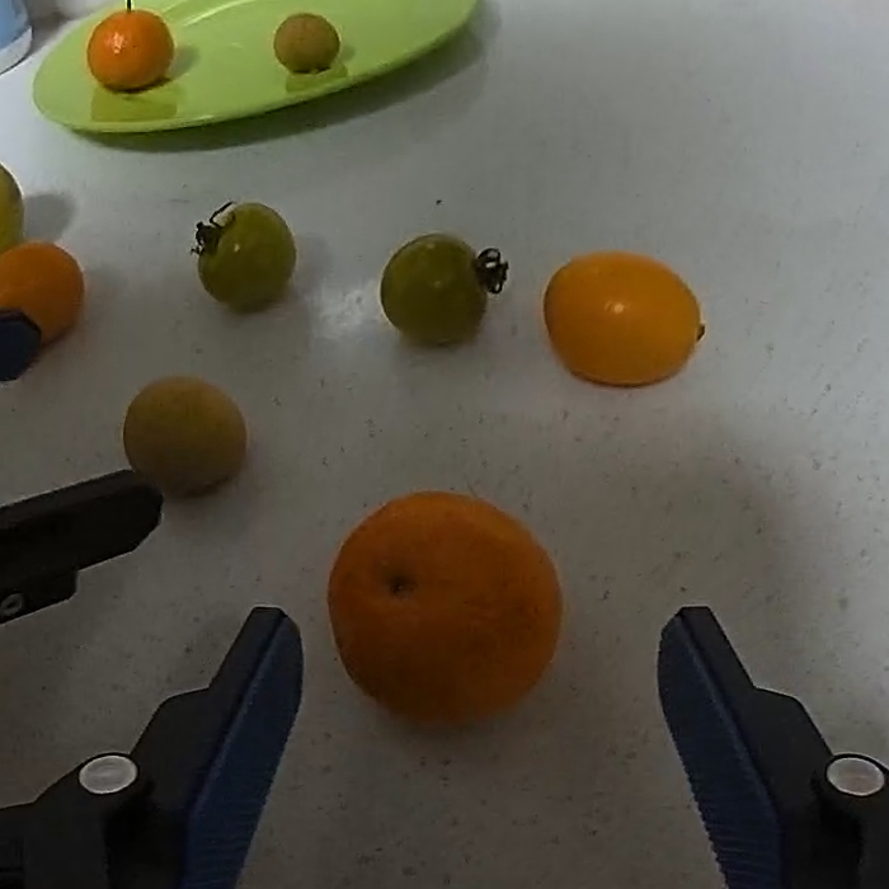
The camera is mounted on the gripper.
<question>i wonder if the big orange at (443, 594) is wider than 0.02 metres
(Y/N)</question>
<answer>Y</answer>
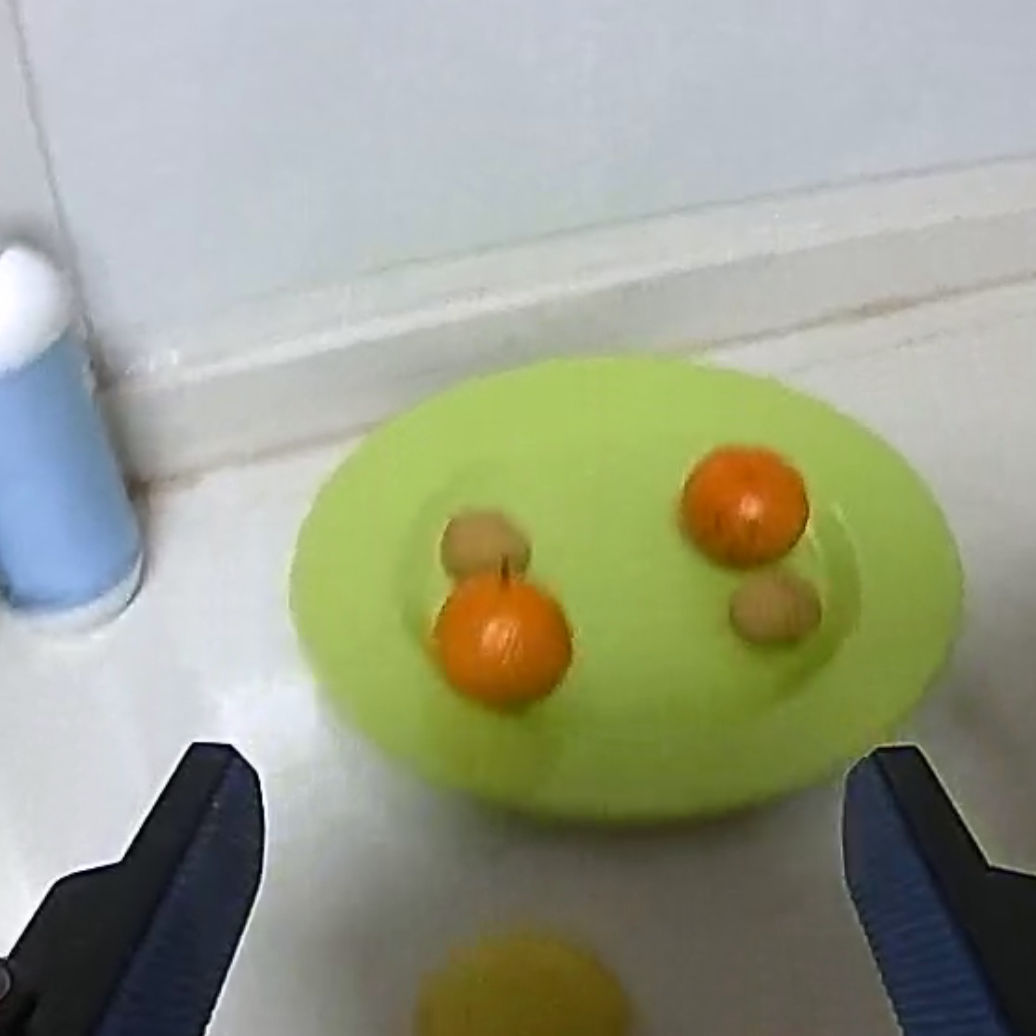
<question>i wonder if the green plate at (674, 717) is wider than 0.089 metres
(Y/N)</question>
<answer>Y</answer>
